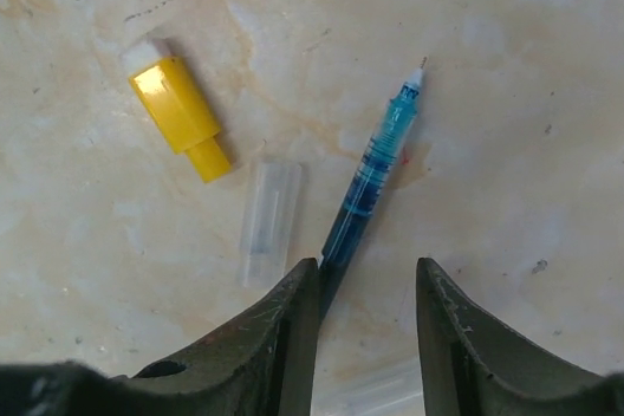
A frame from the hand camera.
The forward distance from the fingertips along the gripper's pointing direction to the blue pen is 3 cm.
